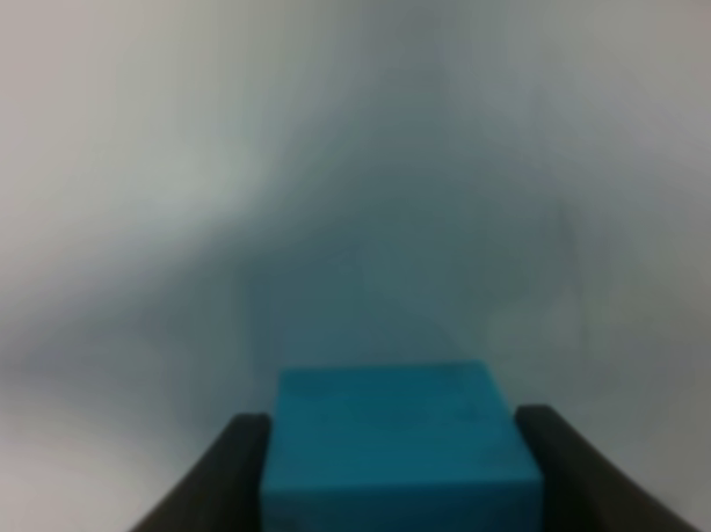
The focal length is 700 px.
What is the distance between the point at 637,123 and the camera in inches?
5.10

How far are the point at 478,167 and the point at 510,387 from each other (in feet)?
0.146

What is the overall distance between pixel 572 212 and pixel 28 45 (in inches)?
3.99

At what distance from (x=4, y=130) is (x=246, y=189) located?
4.3cm

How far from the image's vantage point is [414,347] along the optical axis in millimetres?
139

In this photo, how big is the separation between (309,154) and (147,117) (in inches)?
1.14

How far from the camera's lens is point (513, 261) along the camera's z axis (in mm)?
135

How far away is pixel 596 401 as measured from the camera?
0.467 feet

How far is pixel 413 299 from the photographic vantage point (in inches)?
5.37

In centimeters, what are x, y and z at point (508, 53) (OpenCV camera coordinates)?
(2.7, -3.8, 12.6)

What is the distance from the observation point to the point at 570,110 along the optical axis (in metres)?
0.129

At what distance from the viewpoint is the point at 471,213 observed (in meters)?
0.133

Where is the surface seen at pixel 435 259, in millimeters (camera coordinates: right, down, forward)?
(15, -1, 135)

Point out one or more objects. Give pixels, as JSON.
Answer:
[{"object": "sky-blue matte cube", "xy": [397, 447]}]

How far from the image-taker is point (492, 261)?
5.31 inches
